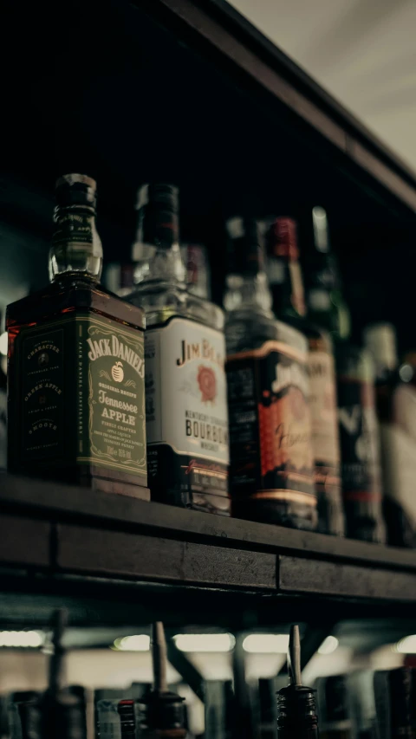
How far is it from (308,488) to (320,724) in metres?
0.31

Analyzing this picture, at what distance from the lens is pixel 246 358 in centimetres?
94

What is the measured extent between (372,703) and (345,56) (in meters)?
0.87

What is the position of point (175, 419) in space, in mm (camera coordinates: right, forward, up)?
(-31, 817, -48)

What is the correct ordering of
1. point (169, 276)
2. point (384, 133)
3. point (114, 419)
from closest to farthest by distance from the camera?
point (114, 419), point (169, 276), point (384, 133)

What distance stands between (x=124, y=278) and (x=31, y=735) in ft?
1.96

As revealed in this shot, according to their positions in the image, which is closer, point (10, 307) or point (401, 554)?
point (10, 307)

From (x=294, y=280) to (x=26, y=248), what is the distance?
1.15ft

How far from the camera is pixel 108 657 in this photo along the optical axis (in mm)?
1001

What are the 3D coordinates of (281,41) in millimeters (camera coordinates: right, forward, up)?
(94, 1096, 423)

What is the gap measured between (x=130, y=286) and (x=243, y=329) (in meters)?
0.20

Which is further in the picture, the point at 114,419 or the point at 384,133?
the point at 384,133

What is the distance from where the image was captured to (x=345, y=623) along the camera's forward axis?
1240mm

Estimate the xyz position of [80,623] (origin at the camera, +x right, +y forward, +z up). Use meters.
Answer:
(-0.14, 0.92, -0.28)

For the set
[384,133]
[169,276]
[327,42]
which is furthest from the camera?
[384,133]

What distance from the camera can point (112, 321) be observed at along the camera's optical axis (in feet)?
2.45

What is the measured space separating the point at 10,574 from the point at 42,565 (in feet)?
0.14

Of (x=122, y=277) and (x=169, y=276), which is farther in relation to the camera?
(x=122, y=277)

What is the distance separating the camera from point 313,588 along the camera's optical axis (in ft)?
2.89

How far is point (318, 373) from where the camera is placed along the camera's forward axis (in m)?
1.07

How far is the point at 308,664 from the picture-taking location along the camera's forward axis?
3.97 ft

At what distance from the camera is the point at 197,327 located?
2.81 ft

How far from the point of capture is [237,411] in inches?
36.7
